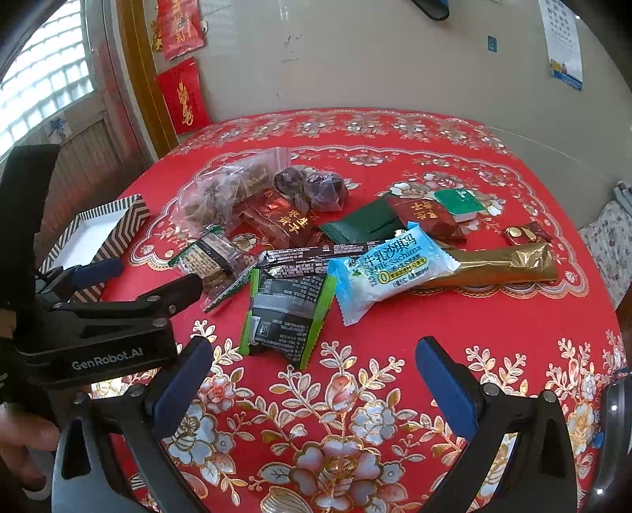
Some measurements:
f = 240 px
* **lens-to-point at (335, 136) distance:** 39.7 cm.
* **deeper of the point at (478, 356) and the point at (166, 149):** The point at (166, 149).
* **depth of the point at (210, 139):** 49.5 cm.
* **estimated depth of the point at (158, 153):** 64.0 cm.
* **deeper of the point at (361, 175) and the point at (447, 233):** The point at (361, 175).
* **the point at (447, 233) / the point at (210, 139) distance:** 55.2 cm.
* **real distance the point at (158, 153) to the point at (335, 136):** 63.6 cm.
